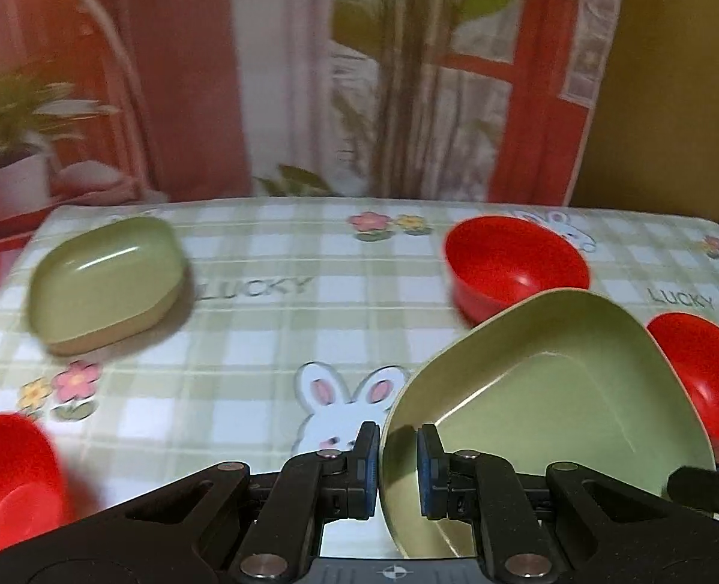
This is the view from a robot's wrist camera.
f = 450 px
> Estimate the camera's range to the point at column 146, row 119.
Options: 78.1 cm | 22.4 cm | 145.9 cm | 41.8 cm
41.8 cm
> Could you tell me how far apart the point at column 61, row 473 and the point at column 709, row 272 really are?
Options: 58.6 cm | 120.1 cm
58.6 cm
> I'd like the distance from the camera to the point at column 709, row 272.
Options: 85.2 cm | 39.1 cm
39.1 cm
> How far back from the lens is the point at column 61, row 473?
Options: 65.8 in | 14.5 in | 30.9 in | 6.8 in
6.8 in
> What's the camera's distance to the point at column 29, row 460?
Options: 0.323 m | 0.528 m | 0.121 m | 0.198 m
0.198 m
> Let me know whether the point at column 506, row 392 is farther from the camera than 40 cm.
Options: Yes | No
No
